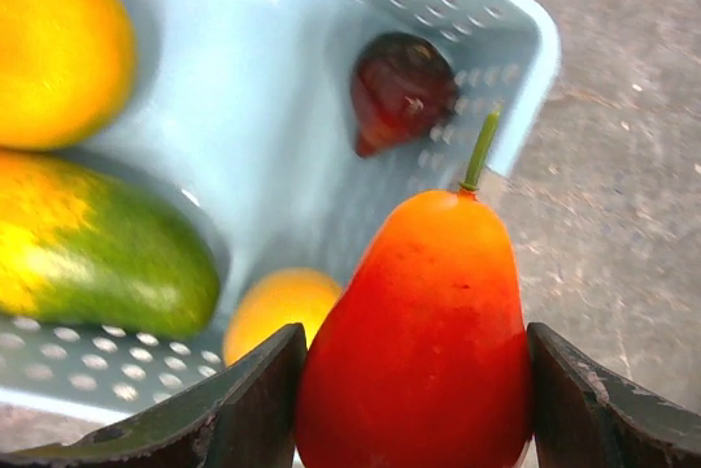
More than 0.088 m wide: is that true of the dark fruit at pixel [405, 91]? nope
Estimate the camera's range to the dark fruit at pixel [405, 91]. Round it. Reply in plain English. The estimated depth of the dark fruit at pixel [405, 91] from the camera is 0.23 m.
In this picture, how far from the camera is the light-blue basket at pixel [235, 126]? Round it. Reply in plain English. The light-blue basket at pixel [235, 126] lies at roughly 0.24 m from the camera.
